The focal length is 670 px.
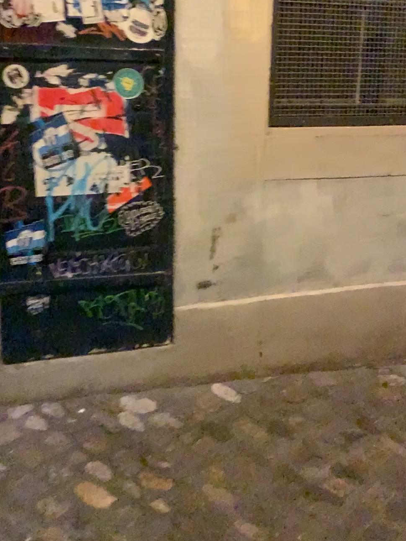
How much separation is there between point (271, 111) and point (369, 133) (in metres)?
0.38

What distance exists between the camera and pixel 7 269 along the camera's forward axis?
7.10 feet

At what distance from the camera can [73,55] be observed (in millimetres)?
2028

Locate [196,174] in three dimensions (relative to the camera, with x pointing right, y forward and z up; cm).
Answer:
(-2, 227, 33)

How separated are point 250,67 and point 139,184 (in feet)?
1.78

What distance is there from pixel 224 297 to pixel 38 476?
2.87 feet

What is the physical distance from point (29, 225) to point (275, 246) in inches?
34.3

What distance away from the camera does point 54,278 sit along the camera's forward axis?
7.27 feet

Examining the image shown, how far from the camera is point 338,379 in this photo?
8.30 feet

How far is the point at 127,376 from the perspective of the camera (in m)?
2.39

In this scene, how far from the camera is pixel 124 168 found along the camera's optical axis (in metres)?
2.18

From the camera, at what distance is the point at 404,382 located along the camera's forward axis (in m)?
2.55

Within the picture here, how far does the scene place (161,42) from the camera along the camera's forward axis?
210 centimetres

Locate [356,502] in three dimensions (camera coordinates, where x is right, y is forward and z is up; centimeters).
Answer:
(43, 190, -64)

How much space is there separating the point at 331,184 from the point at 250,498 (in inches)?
45.2

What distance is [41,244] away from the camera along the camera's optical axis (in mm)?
2166

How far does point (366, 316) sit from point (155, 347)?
2.78 feet

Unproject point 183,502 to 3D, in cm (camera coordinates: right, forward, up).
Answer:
(-5, 187, -63)
